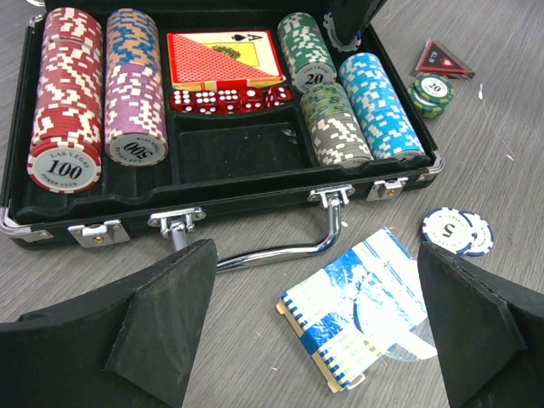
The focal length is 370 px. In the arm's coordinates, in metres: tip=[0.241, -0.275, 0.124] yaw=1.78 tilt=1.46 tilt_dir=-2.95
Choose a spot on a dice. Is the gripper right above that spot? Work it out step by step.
Dice: pixel (279, 97)
Where the gripper would land: (298, 314)
Offset right in the image ≈ -0.023 m
Offset up in the image ≈ 0.177 m
Image right, in the arm's axes = (cos(yaw), sin(yaw)) = (cos(1.78), sin(1.78)) = (-0.208, 0.978)
Image up, in the arm's axes = (-sin(yaw), cos(yaw)) = (-0.978, -0.208)
Move = offset right × image right + offset up × image up = -0.023 × (-0.208, 0.978) + 0.177 × (-0.978, -0.208) = (-0.168, -0.059) m
Target = tip + move = (0.241, -0.275) + (-0.168, -0.059) = (0.073, -0.334) m
Distance to move = √((-0.168)² + (-0.059)²) = 0.178 m
Lined up (within 0.02 m)? 0.178 ≥ 0.02, so no
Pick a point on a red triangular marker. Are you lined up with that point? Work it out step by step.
Red triangular marker: pixel (439, 61)
Where the gripper would land: (298, 314)
Offset right in the image ≈ 0.145 m
Offset up in the image ≈ 0.284 m
Image right, in the arm's axes = (cos(yaw), sin(yaw)) = (cos(1.78), sin(1.78)) = (-0.208, 0.978)
Image up, in the arm's axes = (-sin(yaw), cos(yaw)) = (-0.978, -0.208)
Move = offset right × image right + offset up × image up = 0.145 × (-0.208, 0.978) + 0.284 × (-0.978, -0.208) = (-0.308, 0.083) m
Target = tip + move = (0.241, -0.275) + (-0.308, 0.083) = (-0.067, -0.192) m
Distance to move = √((-0.308)² + 0.083²) = 0.319 m
Lined up (within 0.02 m)? 0.319 ≥ 0.02, so no
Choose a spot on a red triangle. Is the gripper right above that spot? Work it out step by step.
Red triangle: pixel (199, 64)
Where the gripper would land: (298, 314)
Offset right in the image ≈ -0.091 m
Offset up in the image ≈ 0.201 m
Image right, in the arm's axes = (cos(yaw), sin(yaw)) = (cos(1.78), sin(1.78)) = (-0.208, 0.978)
Image up, in the arm's axes = (-sin(yaw), cos(yaw)) = (-0.978, -0.208)
Move = offset right × image right + offset up × image up = -0.091 × (-0.208, 0.978) + 0.201 × (-0.978, -0.208) = (-0.178, -0.131) m
Target = tip + move = (0.241, -0.275) + (-0.178, -0.131) = (0.063, -0.406) m
Distance to move = √((-0.178)² + (-0.131)²) = 0.221 m
Lined up (within 0.02 m)? 0.221 ≥ 0.02, so no
